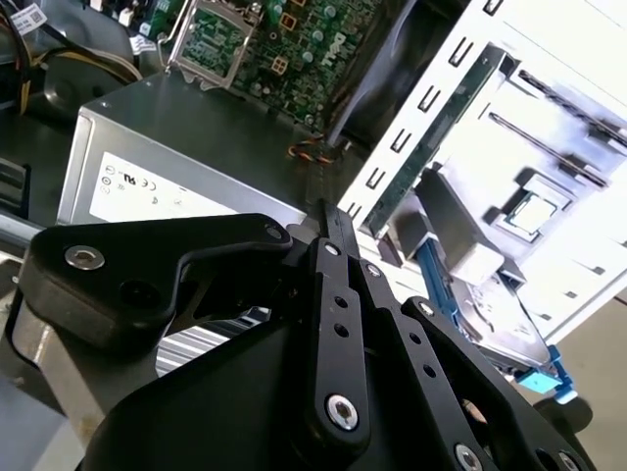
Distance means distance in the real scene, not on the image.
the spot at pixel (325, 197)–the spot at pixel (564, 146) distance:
0.25 metres
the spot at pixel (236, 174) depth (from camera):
0.22 metres
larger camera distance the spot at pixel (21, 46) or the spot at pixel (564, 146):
the spot at pixel (564, 146)
